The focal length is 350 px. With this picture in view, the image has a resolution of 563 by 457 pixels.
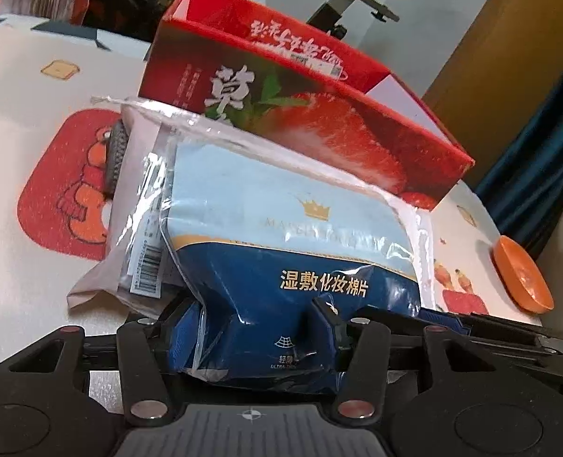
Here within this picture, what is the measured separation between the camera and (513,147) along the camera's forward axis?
33.75 inches

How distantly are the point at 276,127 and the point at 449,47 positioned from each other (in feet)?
2.491

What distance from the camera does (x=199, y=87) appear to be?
22.5 centimetres

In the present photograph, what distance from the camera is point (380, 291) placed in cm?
18.0

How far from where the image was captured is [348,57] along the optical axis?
436 mm

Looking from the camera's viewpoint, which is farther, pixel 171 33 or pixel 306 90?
pixel 306 90

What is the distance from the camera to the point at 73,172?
234 millimetres

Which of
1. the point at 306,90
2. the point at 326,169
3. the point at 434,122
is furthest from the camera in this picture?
the point at 434,122

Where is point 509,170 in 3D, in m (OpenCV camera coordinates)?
(0.693, -0.169, 0.888)

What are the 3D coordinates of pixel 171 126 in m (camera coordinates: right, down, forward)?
(-0.072, -0.068, 0.217)

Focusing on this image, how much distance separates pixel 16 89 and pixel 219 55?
0.228m

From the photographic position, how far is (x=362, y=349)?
81 millimetres

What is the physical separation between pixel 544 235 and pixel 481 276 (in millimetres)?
429

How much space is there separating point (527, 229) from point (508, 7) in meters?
0.536

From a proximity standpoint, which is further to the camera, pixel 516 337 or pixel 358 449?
pixel 516 337

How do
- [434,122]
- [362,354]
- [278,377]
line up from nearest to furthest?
[362,354]
[278,377]
[434,122]

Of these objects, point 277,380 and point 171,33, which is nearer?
point 277,380

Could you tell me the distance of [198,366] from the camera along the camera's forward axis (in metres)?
0.140

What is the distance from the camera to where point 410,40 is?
904 millimetres

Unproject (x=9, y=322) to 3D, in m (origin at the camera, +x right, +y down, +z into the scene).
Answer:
(-0.146, 0.053, 0.144)

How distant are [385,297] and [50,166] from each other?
0.826 feet

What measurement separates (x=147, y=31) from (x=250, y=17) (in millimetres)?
606

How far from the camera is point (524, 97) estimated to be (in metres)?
0.744
